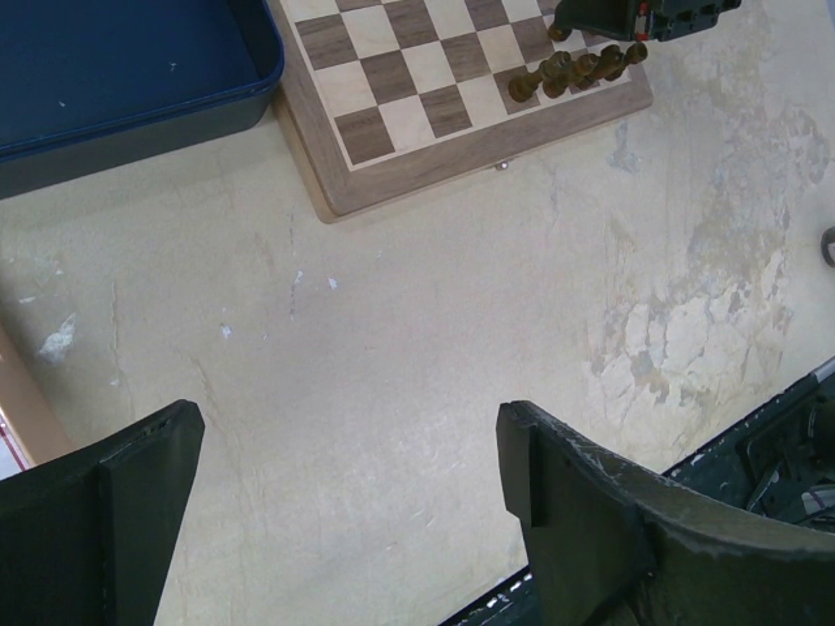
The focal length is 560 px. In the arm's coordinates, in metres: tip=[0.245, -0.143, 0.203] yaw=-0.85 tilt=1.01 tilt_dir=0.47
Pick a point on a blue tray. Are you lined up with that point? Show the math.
Blue tray: at (17, 94)
Spot straight below the gripper: (244, 401)
Gap right in the picture ≈ -0.125 m
Gap up in the picture ≈ 0.158 m
Picture right, in the arm's axes = (cos(yaw), sin(yaw)) = (cos(-0.85), sin(-0.85)) = (0.660, -0.751)
Picture up, in the arm's axes = (-sin(yaw), cos(yaw)) = (0.751, 0.660)
Move = gap right * picture right + gap up * picture up = -0.125 * (0.660, -0.751) + 0.158 * (0.751, 0.660) = (0.036, 0.198) m
Target = tip + move = (0.245, -0.143) + (0.036, 0.198) = (0.281, 0.055) m
Length of the move = sqrt(0.036^2 + 0.198^2) = 0.201 m
Lined up (within 0.02 m)? 0.201 >= 0.02, so no
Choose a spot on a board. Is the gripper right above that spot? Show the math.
Board: at (402, 116)
Spot straight below the gripper: (244, 401)
Gap right in the picture ≈ 0.084 m
Gap up in the picture ≈ 0.176 m
Picture right, in the arm's axes = (cos(yaw), sin(yaw)) = (cos(-0.85), sin(-0.85)) = (0.660, -0.751)
Picture up, in the arm's axes = (-sin(yaw), cos(yaw)) = (0.751, 0.660)
Move = gap right * picture right + gap up * picture up = 0.084 * (0.660, -0.751) + 0.176 * (0.751, 0.660) = (0.188, 0.053) m
Target = tip + move = (0.245, -0.143) + (0.188, 0.053) = (0.433, -0.090) m
Length of the move = sqrt(0.188^2 + 0.053^2) = 0.195 m
Lined up (within 0.02 m)? 0.195 >= 0.02, so no
